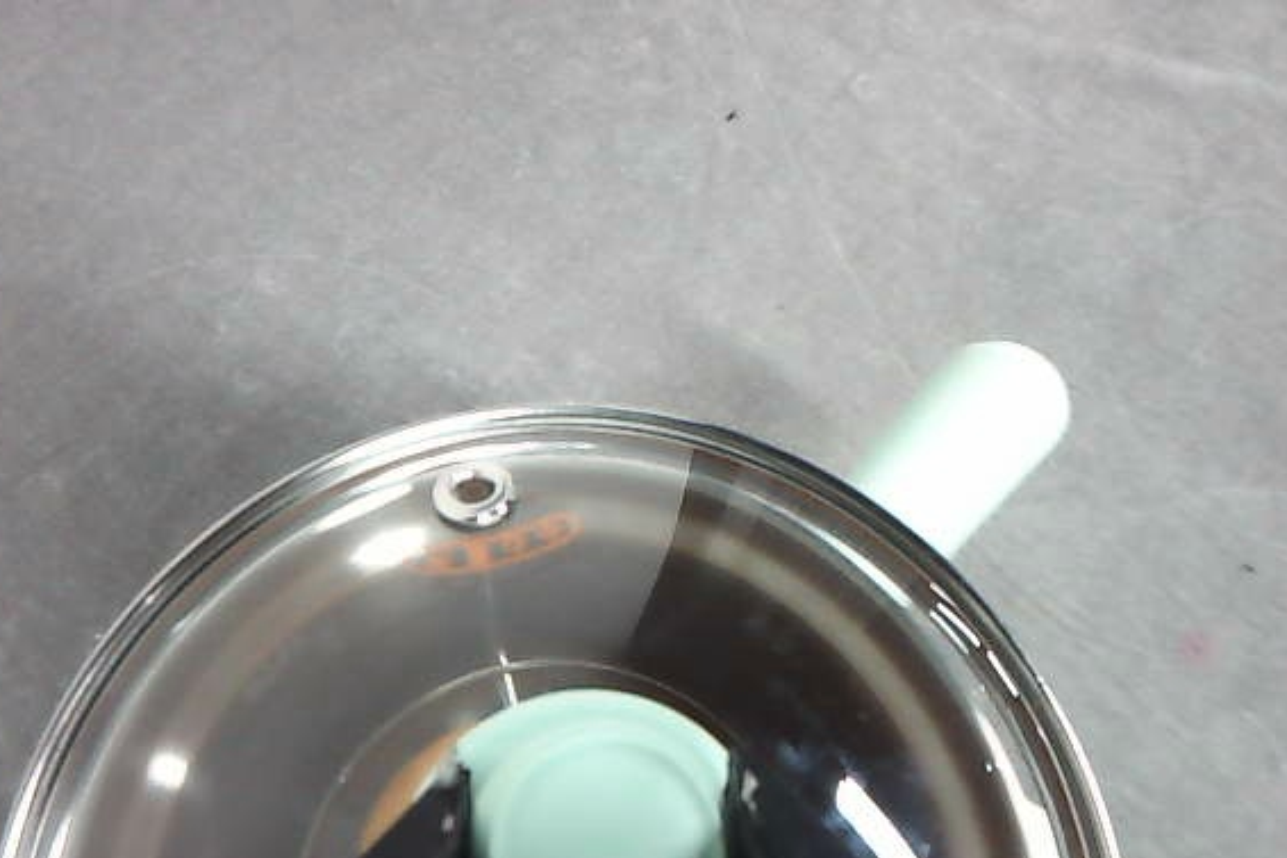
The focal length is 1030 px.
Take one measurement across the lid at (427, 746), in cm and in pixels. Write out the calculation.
Actual span ≈ 15.6 cm
Endpoints: (42, 746), (1076, 746)
Span in the image = 1076 - 42 = 1034 px
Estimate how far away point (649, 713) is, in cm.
11.7
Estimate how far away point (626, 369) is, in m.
0.366
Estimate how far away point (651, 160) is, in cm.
40.0
